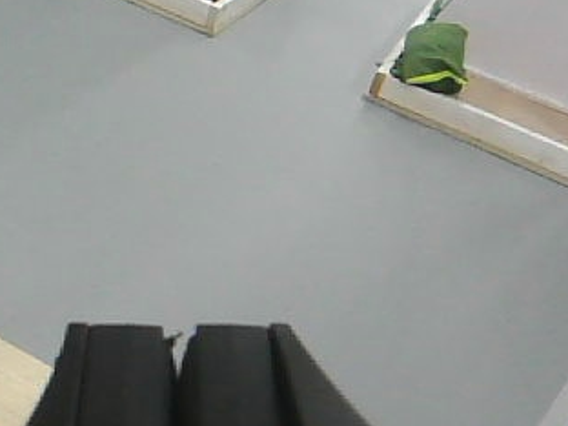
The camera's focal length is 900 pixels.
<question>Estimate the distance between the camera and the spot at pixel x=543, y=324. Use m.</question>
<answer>1.98</answer>
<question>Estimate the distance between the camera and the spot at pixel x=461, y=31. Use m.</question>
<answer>2.82</answer>
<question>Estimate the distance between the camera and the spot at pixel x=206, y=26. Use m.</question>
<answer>2.66</answer>
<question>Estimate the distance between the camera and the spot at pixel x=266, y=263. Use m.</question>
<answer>1.83</answer>
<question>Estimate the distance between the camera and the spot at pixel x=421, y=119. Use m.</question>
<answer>2.63</answer>
